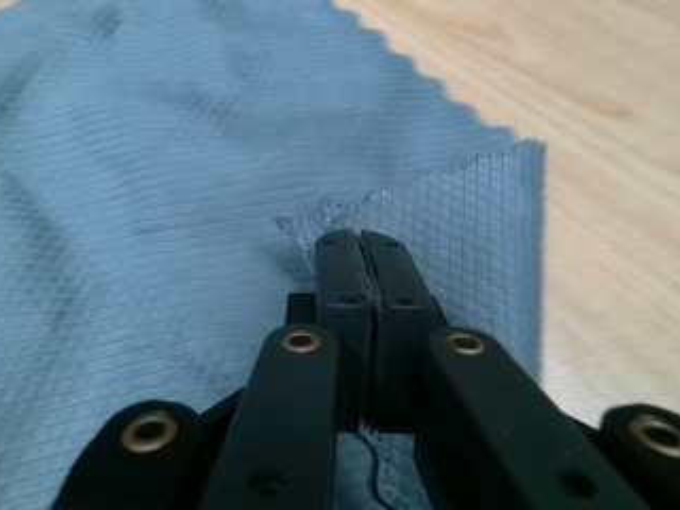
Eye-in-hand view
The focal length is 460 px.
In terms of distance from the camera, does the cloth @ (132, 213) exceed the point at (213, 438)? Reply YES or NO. YES
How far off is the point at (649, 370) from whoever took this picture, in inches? It's roughly 4.4 inches from the lens.
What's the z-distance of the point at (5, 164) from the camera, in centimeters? Its depth is about 12.3 centimeters.
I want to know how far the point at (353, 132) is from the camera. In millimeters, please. Maybe 137 millimeters.
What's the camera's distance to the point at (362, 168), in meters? 0.132 meters or so.
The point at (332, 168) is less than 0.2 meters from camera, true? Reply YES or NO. YES
